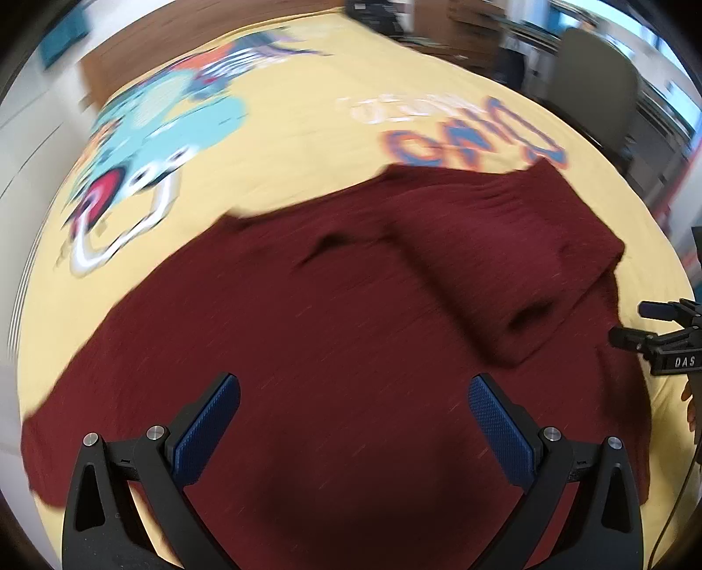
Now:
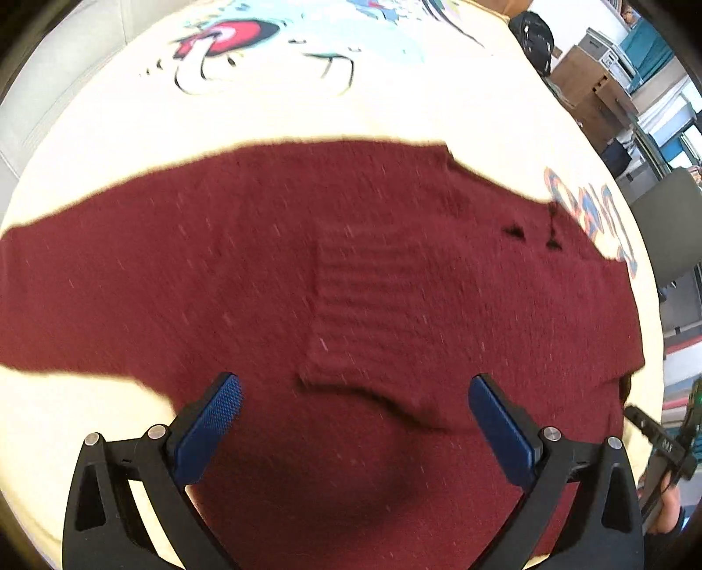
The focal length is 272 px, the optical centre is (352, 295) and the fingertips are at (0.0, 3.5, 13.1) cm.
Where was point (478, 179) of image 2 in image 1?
[275, 215]
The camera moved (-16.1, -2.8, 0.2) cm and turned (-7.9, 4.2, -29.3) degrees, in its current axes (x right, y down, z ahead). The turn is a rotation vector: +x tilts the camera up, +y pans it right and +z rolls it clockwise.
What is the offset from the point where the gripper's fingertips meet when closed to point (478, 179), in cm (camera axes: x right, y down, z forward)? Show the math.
In image 1: (275, 215)
Lens distortion: too large to triangulate
Estimated depth: about 22.4 cm
Right of the camera: about 12.1 cm
Down from the camera: about -11.2 cm
From the fingertips = (right, down, depth) - fingertips = (12.1, -11.2, 22.4) - (0.0, 3.5, 13.1) = (12.1, -14.7, 9.3) cm
Would the fingertips close on that exact spot? no
